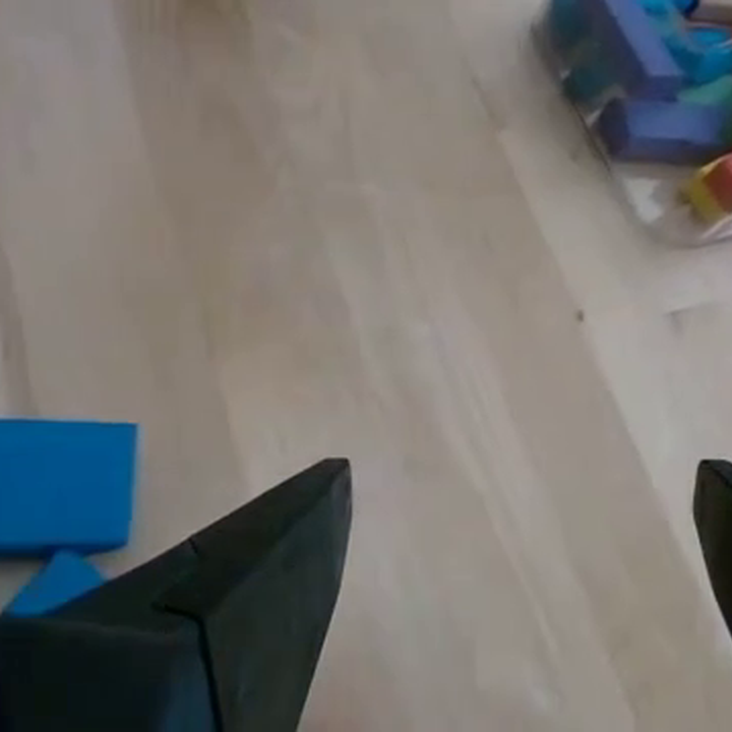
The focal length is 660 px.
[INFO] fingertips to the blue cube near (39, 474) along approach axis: 3.5 cm.
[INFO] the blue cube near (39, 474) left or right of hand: Left.
